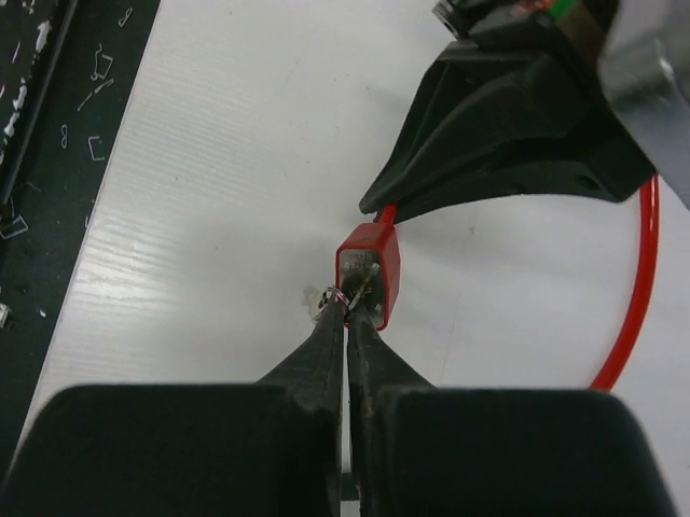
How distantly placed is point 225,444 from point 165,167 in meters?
0.237

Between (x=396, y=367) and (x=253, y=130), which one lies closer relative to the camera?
(x=396, y=367)

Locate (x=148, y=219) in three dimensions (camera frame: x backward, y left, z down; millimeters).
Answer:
(-235, 112, -25)

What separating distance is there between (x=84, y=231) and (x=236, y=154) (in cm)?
9.6

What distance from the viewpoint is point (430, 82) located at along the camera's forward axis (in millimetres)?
195

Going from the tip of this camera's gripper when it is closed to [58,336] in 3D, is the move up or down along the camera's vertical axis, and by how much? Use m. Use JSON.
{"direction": "down", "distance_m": 0.020}

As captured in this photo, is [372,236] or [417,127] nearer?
[372,236]

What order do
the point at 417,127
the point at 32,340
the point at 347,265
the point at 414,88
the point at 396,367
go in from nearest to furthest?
the point at 396,367 < the point at 347,265 < the point at 417,127 < the point at 32,340 < the point at 414,88

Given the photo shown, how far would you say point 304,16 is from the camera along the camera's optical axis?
268mm

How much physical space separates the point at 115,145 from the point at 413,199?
0.166 m

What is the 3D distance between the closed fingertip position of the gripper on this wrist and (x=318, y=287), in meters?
0.121

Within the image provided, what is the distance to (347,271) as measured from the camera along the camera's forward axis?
0.496 feet

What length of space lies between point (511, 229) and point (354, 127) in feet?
0.475

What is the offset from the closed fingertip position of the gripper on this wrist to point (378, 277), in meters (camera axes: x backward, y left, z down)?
(0.000, -0.011, -0.014)

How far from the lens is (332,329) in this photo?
11.6 centimetres

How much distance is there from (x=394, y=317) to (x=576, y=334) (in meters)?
0.170

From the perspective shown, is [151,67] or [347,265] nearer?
[347,265]

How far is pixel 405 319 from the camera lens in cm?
29.1

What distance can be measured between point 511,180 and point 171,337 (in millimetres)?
194

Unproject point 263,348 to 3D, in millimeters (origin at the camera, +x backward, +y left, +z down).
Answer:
(-256, 52, 52)

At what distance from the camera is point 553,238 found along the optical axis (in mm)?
339

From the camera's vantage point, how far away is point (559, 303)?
1.116ft

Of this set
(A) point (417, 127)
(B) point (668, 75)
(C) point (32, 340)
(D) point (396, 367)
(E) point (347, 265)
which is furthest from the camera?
(C) point (32, 340)

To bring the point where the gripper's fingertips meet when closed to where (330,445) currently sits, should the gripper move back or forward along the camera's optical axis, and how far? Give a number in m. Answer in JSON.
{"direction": "back", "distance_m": 0.091}

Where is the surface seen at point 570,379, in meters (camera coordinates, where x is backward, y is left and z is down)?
(-0.344, -0.182, 0.096)

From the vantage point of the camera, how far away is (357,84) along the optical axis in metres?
0.280

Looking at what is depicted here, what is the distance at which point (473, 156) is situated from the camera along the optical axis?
15.6 cm
